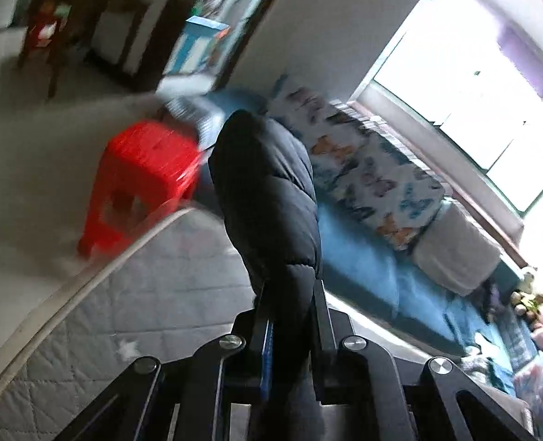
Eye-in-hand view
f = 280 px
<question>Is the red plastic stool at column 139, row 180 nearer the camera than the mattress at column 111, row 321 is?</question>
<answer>nope</answer>
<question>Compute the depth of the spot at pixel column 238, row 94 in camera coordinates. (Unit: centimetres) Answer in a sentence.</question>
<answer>The range from the camera to the spot at pixel column 238, row 94 is 153.5 centimetres.</answer>
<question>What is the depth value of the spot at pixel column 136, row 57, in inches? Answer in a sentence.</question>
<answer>Along the camera's viewing axis, the spot at pixel column 136, row 57 is 71.3 inches out.</answer>
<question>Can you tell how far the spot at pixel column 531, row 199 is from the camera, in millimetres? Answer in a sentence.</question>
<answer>The z-distance from the camera to the spot at pixel column 531, row 199 is 1986 millimetres.</answer>
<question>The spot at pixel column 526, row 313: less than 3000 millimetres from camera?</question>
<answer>yep</answer>
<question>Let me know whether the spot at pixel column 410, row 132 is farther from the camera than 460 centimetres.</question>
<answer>nope</answer>
